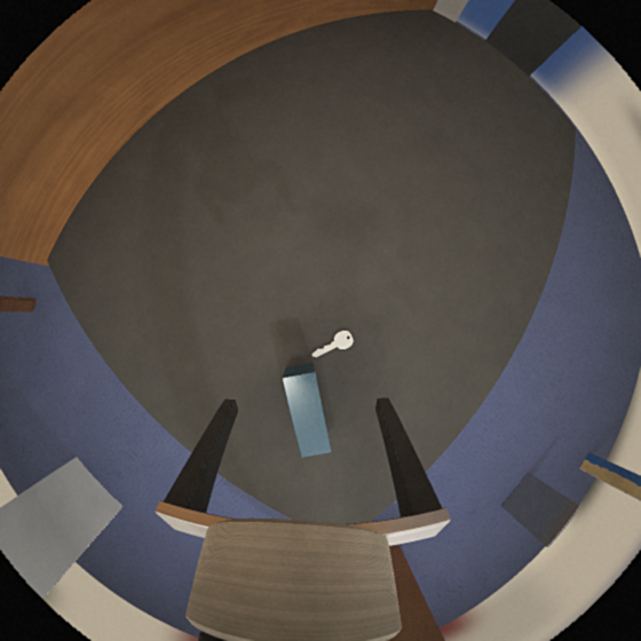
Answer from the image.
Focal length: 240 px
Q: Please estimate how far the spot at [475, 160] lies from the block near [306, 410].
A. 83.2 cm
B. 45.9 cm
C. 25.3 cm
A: B
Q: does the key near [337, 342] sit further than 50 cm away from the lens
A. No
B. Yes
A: A
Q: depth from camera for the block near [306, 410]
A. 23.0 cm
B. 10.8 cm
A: A
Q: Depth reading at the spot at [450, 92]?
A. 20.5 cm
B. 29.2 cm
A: B
